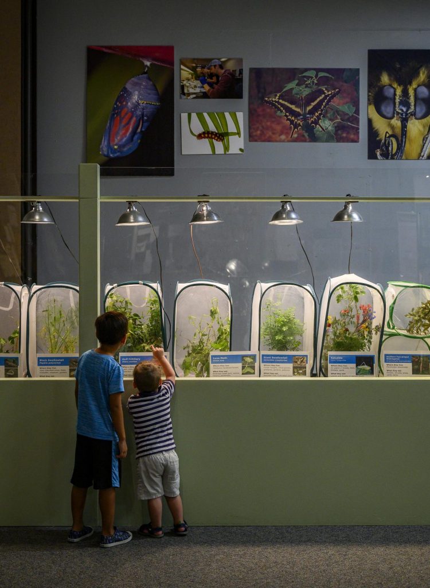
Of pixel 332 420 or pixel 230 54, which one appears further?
pixel 230 54

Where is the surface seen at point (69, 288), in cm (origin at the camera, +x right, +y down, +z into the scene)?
(-80, -3, 295)

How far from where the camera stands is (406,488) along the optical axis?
9.26 ft

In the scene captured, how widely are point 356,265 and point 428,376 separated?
0.71 meters

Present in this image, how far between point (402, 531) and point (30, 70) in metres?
4.79

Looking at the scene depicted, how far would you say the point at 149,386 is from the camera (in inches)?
105

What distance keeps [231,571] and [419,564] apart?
33.1 inches

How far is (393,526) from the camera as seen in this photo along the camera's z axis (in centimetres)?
282

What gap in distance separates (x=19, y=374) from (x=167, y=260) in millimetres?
1009

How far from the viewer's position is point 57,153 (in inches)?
201

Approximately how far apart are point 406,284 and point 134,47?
3638 mm

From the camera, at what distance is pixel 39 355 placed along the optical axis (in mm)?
2908

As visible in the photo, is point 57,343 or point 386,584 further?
point 57,343

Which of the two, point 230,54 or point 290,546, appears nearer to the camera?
point 290,546

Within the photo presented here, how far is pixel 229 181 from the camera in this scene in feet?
9.75

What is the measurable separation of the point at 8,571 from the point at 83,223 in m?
1.68

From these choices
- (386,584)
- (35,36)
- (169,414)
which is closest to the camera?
(386,584)

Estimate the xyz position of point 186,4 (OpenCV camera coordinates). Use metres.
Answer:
(-0.27, -2.78, 5.15)

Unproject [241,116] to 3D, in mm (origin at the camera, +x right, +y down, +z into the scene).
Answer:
(256, -1703, 5148)

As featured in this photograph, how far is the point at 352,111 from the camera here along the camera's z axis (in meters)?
5.20

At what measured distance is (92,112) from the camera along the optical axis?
5109 millimetres

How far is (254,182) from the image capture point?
297 centimetres

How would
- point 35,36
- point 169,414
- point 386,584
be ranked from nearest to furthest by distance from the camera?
point 386,584 < point 169,414 < point 35,36
